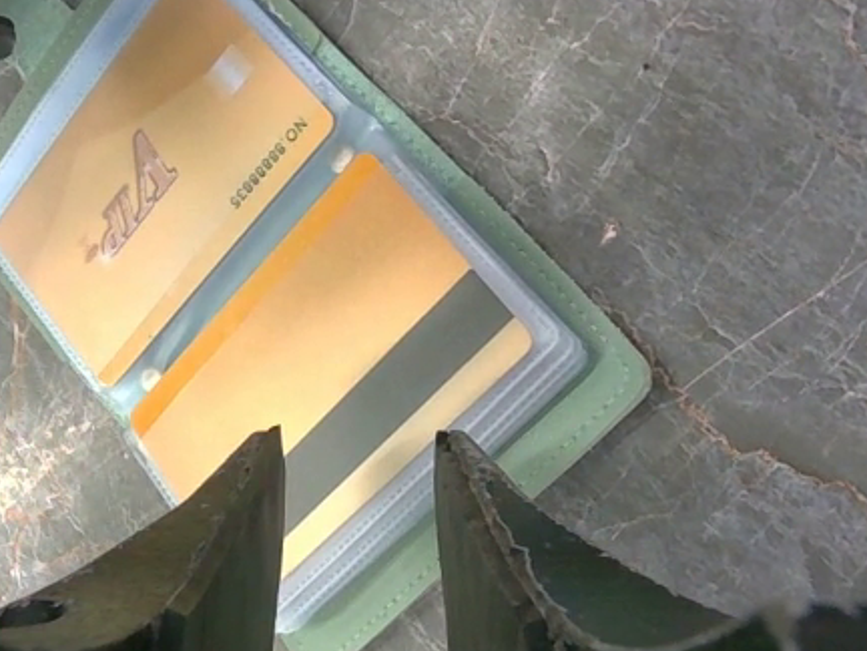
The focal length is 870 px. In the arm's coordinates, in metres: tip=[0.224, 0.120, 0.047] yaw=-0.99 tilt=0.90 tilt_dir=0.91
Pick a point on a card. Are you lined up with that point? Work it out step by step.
Card: at (197, 127)
Where the gripper would land if lowered straight down: (403, 429)
Error right in the picture ≈ -0.052 m
Error up in the picture ≈ 0.065 m
Picture right, in the arm's axes = (cos(yaw), sin(yaw)) = (cos(-0.99), sin(-0.99)) = (0.549, -0.836)
Picture up, in the arm's axes = (-sin(yaw), cos(yaw)) = (0.836, 0.549)
Move = error right × picture right + error up × picture up = -0.052 × (0.549, -0.836) + 0.065 × (0.836, 0.549) = (0.026, 0.079) m
Goal = tip + move = (0.224, 0.120) + (0.026, 0.079) = (0.250, 0.199) m
Distance to move = √(0.026² + 0.079²) = 0.083 m
Lined up (within 0.02 m)? 0.083 ≥ 0.02, so no
